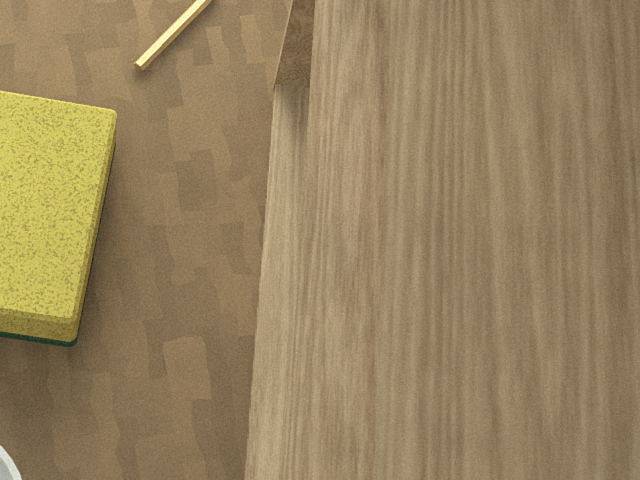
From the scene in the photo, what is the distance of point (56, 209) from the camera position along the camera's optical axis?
2.161 feet

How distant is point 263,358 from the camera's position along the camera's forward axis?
66.7cm

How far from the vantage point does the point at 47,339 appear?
657 millimetres

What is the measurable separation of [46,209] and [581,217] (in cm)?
38.5

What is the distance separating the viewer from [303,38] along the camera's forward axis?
698 millimetres

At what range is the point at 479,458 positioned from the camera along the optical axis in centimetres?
29.2

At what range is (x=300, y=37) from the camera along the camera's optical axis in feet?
2.289

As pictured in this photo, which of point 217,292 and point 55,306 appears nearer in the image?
point 55,306

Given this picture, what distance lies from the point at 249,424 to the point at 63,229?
12.4 centimetres

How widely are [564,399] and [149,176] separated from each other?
0.436m

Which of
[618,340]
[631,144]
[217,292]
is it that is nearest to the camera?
[618,340]

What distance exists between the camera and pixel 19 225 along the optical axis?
2.140 feet

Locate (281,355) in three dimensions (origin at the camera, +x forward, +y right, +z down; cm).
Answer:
(66.9, -1.8, 5.5)

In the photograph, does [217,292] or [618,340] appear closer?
[618,340]

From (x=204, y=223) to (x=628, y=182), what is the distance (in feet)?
1.299

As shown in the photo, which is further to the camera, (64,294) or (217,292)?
(217,292)

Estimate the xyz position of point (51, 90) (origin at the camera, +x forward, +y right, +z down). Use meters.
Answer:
(0.722, -0.137, -0.076)

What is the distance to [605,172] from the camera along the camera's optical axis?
32.7cm

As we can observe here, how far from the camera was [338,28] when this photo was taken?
0.546 metres

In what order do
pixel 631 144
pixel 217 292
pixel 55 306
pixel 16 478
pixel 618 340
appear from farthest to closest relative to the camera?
pixel 217 292
pixel 55 306
pixel 16 478
pixel 631 144
pixel 618 340

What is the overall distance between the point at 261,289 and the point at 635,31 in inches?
14.17

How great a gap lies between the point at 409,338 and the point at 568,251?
0.143ft

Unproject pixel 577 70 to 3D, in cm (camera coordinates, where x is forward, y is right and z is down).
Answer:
(33.9, 6.2, -4.1)
